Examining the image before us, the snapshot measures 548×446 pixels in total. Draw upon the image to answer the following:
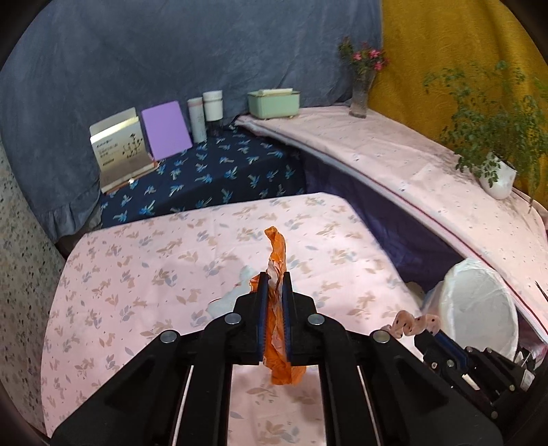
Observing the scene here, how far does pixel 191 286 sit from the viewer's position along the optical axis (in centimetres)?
28.9

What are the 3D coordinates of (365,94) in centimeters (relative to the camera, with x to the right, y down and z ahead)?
(47.4, -66.8, 87.6)

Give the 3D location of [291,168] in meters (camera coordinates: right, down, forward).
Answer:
(0.062, -0.204, 0.768)

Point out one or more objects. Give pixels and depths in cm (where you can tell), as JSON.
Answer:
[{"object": "pink floral tablecloth", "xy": [144, 274], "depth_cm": 29.8}, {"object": "orange wrapper", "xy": [278, 261]}]

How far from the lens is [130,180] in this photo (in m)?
0.575

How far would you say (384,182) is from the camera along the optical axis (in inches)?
17.61

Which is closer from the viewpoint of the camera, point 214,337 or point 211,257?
point 214,337

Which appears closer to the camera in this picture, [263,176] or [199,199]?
[199,199]

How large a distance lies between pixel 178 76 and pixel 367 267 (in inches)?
35.38

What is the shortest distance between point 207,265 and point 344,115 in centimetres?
97.3

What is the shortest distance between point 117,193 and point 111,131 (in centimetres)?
26.2

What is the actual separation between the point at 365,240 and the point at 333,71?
1.011 m

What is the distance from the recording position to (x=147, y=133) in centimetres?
65.9

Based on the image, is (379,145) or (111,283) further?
(379,145)

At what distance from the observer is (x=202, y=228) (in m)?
0.379

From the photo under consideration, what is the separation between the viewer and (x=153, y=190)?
0.543 meters

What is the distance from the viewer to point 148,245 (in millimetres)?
348

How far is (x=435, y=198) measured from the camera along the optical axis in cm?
38.8
